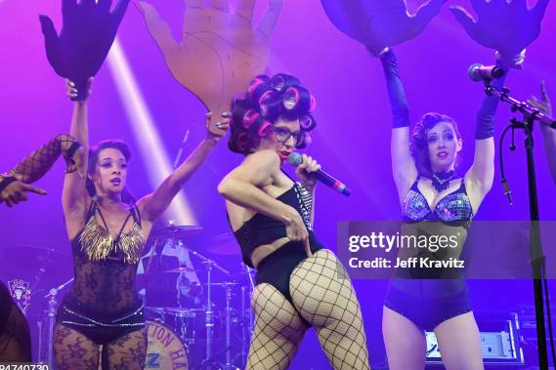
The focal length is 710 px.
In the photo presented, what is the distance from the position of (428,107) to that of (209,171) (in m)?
1.38

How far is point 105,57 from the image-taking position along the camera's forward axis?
4432 mm

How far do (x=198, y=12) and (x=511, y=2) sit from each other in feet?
6.28

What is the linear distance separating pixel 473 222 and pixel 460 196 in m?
0.17

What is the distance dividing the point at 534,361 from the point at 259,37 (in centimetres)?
255

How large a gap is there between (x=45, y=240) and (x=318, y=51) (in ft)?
6.68

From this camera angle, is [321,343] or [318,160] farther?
[318,160]

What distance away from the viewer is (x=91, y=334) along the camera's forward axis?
398 cm

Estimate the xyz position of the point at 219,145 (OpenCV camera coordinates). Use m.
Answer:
(-0.35, -0.24, 4.29)

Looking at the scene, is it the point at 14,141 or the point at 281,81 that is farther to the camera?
the point at 14,141

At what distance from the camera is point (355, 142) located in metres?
4.36

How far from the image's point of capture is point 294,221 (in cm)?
317

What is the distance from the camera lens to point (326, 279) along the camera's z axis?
3.11 m

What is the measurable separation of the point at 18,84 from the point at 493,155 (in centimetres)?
300

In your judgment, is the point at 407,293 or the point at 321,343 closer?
the point at 321,343

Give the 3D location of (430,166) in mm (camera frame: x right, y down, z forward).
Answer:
(896, -109, 4161)

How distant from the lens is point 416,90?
14.2ft

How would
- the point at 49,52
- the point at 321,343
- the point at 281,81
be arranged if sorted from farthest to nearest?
the point at 49,52
the point at 281,81
the point at 321,343

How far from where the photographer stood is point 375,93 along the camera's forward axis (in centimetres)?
438

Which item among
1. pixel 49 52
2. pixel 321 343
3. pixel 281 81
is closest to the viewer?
pixel 321 343

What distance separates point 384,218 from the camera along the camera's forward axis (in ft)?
13.9

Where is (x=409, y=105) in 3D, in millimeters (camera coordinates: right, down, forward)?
(800, -480, 4290)

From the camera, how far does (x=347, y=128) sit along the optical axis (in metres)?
4.38
